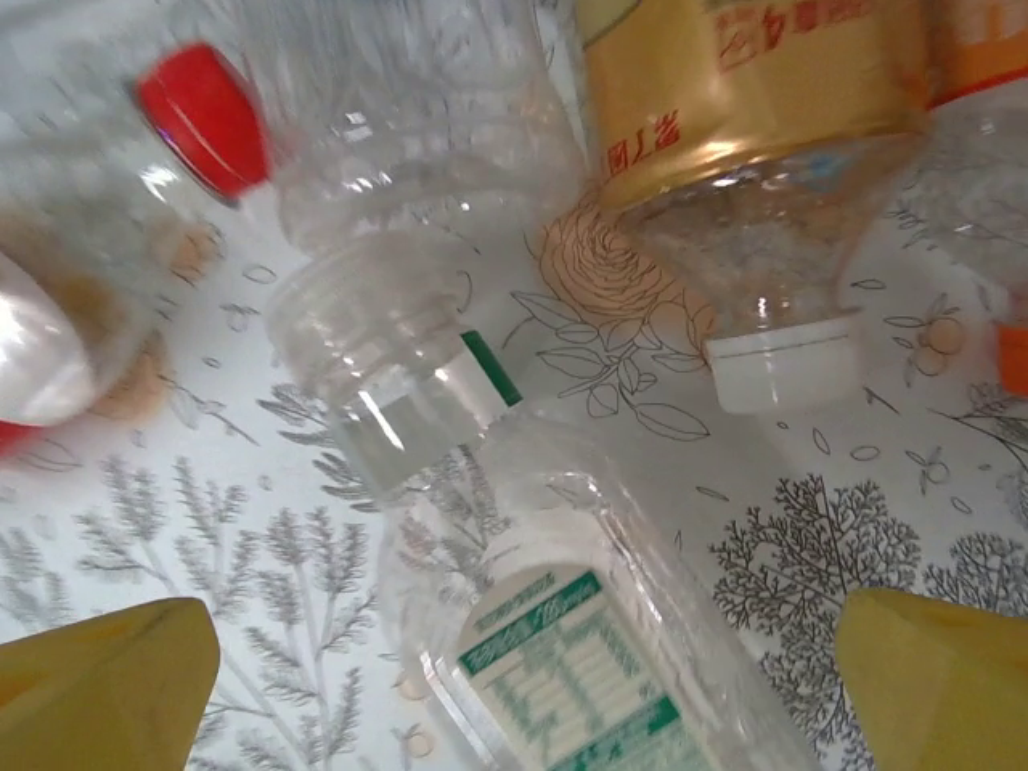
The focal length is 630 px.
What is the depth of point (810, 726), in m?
0.17
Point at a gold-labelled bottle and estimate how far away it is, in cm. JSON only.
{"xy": [747, 145], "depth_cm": 10.5}
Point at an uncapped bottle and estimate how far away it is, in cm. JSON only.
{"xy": [546, 644], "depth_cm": 11.1}
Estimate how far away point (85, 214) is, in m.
0.17
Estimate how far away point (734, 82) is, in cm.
10.4
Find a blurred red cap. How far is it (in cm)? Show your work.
Pixel: (201, 105)
Opposite edges: (172, 152), (246, 91)
Span in pixels = sqrt((246 - 172)**2 + (152 - 91)**2) = 96 px
Physical span ~ 2.0 cm
Depth = focal length * physical span / span in pixels = 630 * 2.0 / 96 = 13.1 cm
